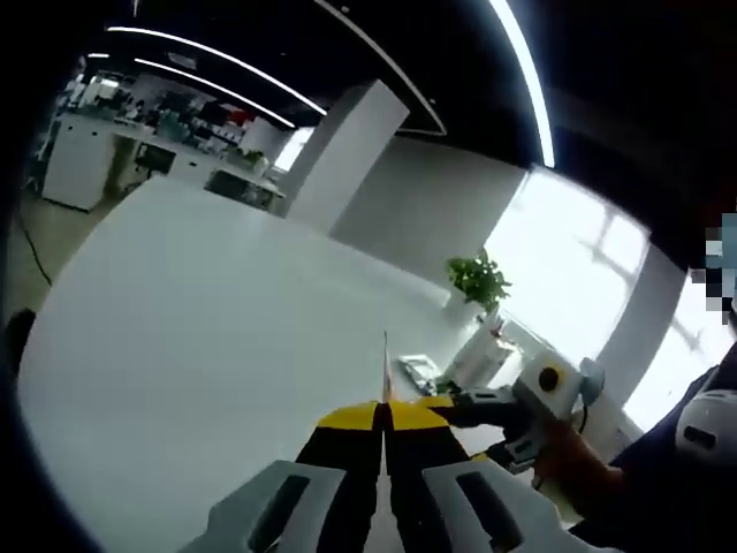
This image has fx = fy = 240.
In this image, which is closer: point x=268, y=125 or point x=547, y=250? Point x=547, y=250.
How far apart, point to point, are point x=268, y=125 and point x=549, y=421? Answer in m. 6.66 m.
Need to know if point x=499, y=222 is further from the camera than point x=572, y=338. Yes.
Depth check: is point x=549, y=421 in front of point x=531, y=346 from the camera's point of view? Yes.
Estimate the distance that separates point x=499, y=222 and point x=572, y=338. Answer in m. 1.51 m.
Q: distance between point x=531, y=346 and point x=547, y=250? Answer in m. 1.02 m.
